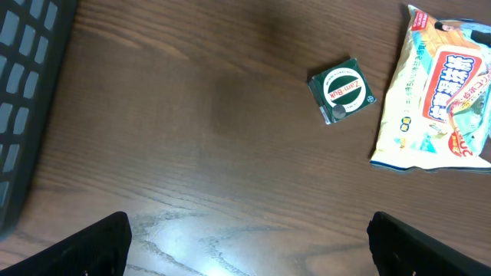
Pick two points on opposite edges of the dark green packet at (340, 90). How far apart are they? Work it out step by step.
Physical size ≈ 6.0 cm
Endpoints: (330, 69), (351, 113)
Size in pixels = sqrt((351 - 330)^2 + (113 - 69)^2) = 49 px
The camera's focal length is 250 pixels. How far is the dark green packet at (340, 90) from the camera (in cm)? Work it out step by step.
Distance = focal length * physical size / size in pixels = 250 * 6.0 / 49 = 30.6 cm
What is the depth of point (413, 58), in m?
0.30
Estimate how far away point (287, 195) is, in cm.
31.3
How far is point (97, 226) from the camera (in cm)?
8.0
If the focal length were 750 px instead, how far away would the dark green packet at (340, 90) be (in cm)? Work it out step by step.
Distance = focal length * physical size / size in pixels = 750 * 6.0 / 49 = 91.8 cm
